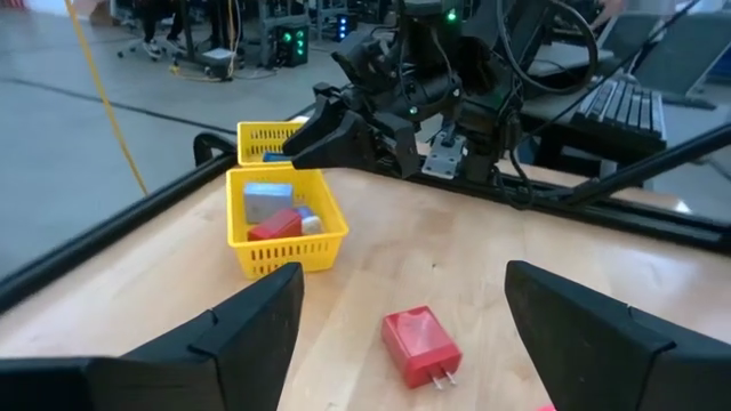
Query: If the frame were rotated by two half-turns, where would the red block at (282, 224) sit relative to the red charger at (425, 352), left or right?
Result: Left.
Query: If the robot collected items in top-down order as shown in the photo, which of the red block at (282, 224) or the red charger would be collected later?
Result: The red charger.
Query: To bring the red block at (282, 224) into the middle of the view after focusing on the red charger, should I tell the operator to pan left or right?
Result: Left.
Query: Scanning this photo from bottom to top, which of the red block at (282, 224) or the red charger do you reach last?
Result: The red block.
